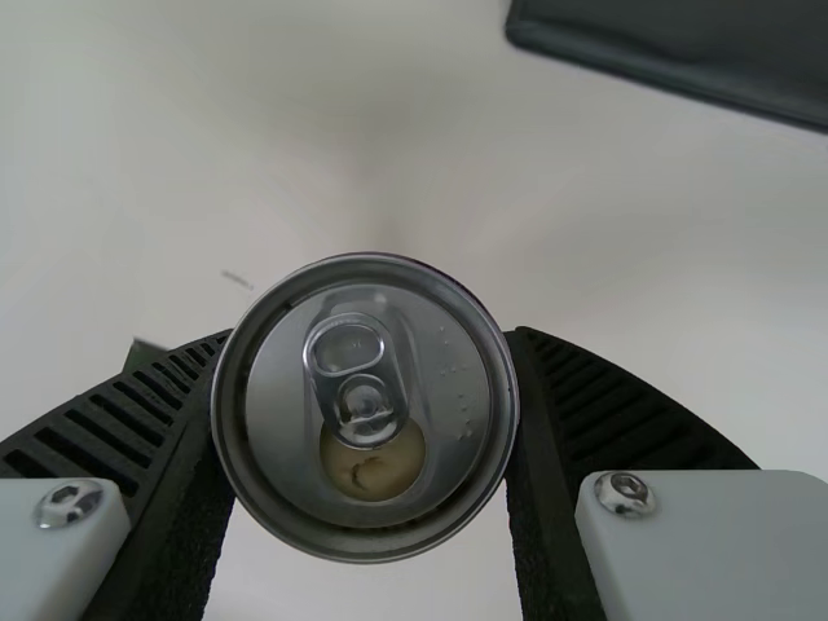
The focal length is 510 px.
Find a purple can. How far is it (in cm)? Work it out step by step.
Pixel: (280, 427)
Opposite edges: (323, 261), (408, 557)
Span in pixels = √((408 - 323)² + (557 - 261)²) = 308 px
Actual span ≈ 5.4 cm
Distance from the camera = focal length × actual span / span in pixels = 510 × 5.4 / 308 = 8.9 cm
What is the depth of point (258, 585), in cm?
30.2
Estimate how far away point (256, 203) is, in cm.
32.2
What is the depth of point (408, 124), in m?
0.32
